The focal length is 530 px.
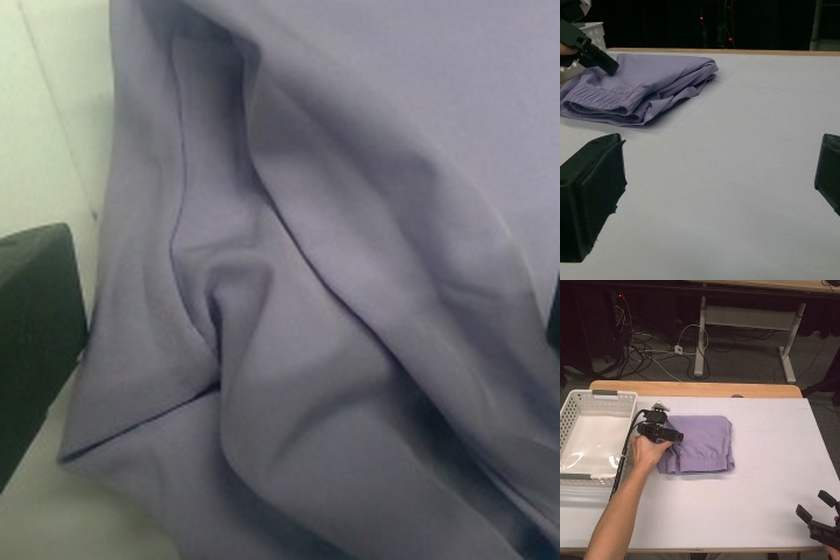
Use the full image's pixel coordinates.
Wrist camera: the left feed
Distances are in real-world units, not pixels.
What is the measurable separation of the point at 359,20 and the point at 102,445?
87 mm

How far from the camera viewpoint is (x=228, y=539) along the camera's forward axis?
0.086 m

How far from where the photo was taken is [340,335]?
0.087 metres

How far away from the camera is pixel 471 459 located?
0.089m

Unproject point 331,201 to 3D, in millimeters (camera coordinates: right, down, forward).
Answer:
(9, -13, 89)

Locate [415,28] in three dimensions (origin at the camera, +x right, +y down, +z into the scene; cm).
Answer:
(2.6, -4.8, 9.8)

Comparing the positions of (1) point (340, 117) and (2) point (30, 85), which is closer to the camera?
(1) point (340, 117)

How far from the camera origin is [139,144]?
3.66 inches

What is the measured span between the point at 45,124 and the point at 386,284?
0.254 feet

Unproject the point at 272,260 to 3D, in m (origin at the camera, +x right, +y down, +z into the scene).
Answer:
(-0.001, -0.003, 0.088)

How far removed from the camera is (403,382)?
0.293ft

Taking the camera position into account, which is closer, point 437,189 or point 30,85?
point 437,189

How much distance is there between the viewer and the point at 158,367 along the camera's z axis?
0.287ft

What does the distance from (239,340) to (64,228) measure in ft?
0.107

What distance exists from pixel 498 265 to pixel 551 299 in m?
0.020

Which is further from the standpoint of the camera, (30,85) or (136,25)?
(30,85)

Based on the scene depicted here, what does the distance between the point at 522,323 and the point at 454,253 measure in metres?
0.017

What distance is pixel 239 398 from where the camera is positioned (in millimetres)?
85

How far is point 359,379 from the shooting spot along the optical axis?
8.7 centimetres

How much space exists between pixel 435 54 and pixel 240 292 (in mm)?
59

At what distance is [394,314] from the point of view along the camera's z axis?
0.087 metres
